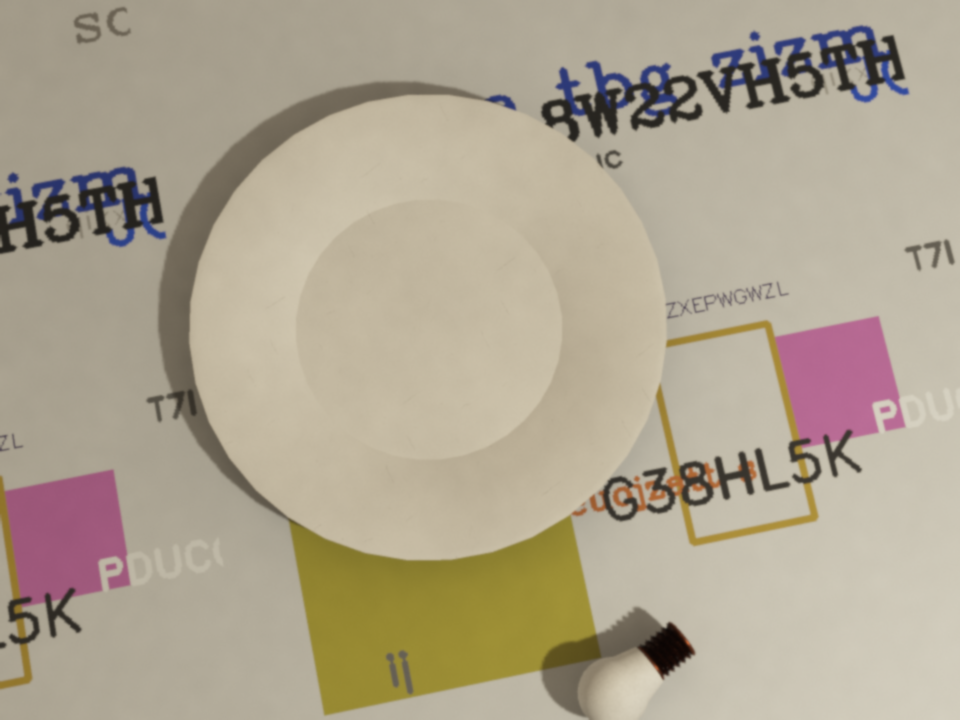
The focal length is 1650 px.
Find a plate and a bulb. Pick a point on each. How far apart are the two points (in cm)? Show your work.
Plate: at (428, 327), depth ≈ 67.9 cm
Bulb: at (632, 676), depth ≈ 63.2 cm
Gap across the image ≈ 15.7 cm
Depth gap = 67.9 - 63.2 = 4.7 cm
Total distance = sqrt(gap across the image^2 + depth gap^2) = sqrt(15.7^2 + 4.7^2) = 16.4 cm
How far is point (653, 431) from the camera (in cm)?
67.5
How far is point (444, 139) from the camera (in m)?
0.686
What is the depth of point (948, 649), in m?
0.659
